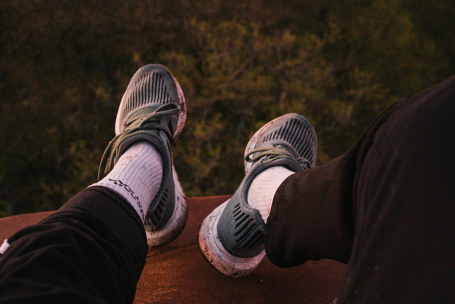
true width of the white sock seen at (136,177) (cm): 8.0
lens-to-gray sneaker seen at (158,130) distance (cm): 99.8
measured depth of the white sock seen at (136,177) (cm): 84.3
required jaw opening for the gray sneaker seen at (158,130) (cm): 10.1
